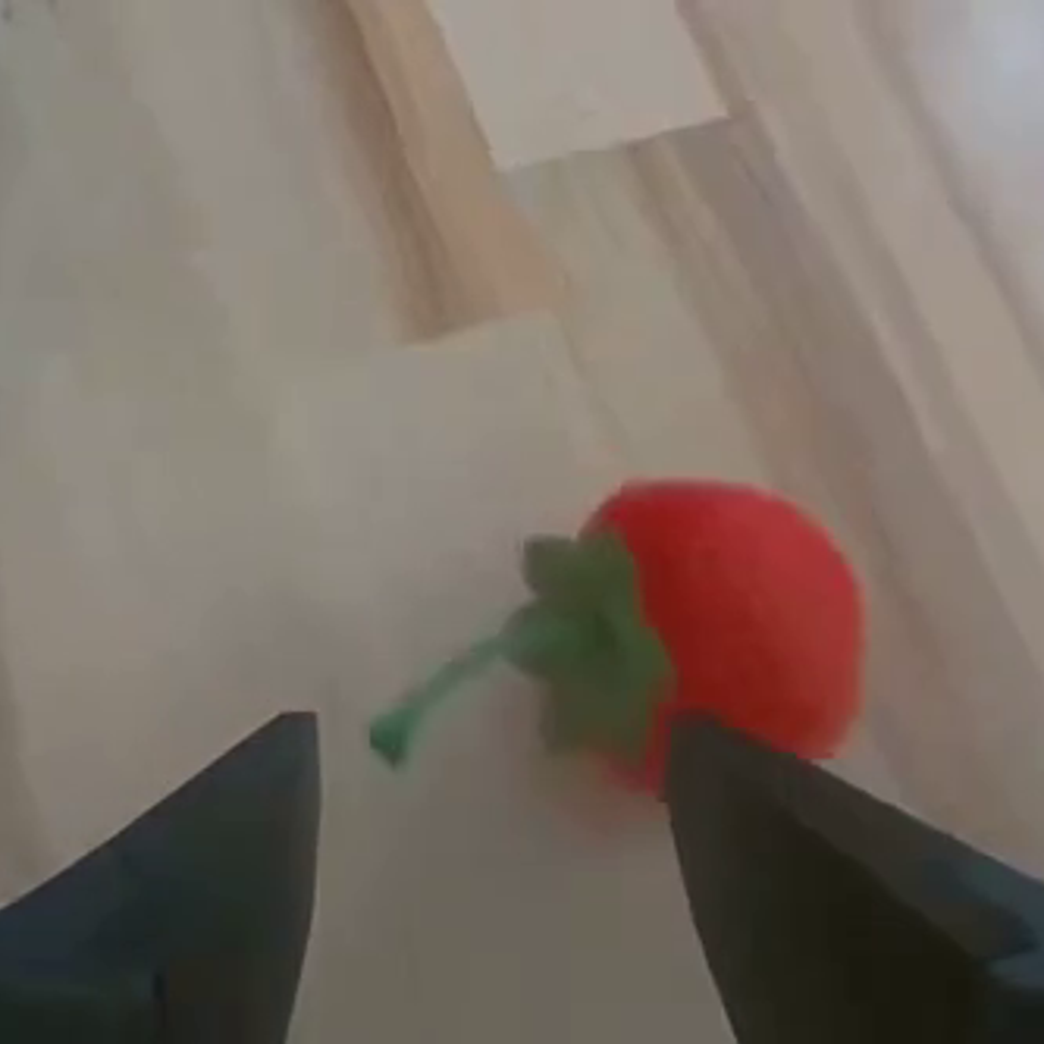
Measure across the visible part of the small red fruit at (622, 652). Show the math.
Actual size ≈ 3.7 cm
Edge pixels: (610, 765), (641, 484)
Size in pixels = √((641 - 610)² + (765 - 484)²) = 283 px
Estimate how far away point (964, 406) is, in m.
0.154
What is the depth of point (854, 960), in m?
0.070
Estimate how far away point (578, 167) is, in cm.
16.8
